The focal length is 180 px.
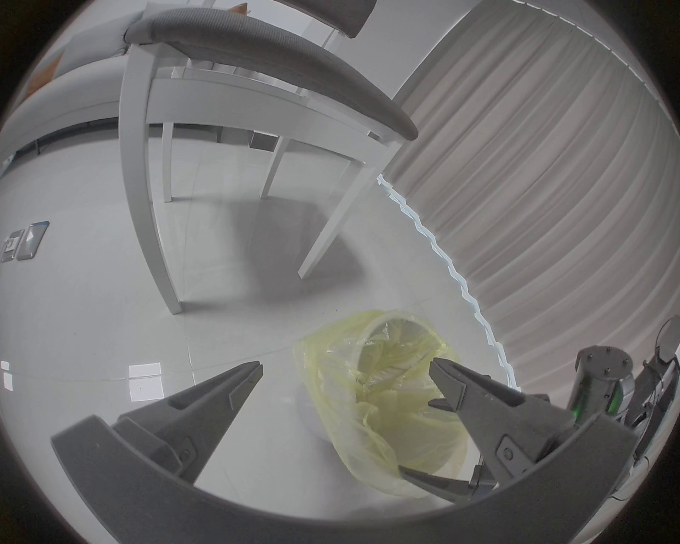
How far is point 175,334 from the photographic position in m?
0.278

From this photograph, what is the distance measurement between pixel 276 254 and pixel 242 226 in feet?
0.478

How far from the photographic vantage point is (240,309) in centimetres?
38.4

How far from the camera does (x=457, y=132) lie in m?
1.089

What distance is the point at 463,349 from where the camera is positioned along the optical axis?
2.500ft

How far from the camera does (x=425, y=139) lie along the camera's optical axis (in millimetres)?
1284

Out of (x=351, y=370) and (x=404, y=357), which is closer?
(x=351, y=370)

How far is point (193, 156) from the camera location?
22.47 inches

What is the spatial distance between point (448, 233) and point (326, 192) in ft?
3.135

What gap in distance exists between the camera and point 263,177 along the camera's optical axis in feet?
2.379

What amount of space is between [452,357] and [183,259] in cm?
61.5

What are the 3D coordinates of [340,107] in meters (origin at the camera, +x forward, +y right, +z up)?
(0.162, -0.001, 0.186)

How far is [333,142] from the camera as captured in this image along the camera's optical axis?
21.0cm

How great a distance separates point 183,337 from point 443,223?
1611mm

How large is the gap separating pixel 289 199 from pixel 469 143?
139.1cm

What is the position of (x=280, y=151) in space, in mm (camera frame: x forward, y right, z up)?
(511, -196, 394)

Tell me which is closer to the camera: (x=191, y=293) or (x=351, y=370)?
(x=351, y=370)

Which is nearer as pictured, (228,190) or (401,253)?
(228,190)

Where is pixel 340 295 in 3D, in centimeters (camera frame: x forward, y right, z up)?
(56.5, -0.1, -7.0)

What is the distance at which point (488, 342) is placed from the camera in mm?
984

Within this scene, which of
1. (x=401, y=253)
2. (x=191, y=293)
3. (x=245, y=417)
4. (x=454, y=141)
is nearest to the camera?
(x=245, y=417)

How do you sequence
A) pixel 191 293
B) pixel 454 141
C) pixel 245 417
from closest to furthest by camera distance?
pixel 245 417, pixel 191 293, pixel 454 141

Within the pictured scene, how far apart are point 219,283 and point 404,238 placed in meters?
1.015
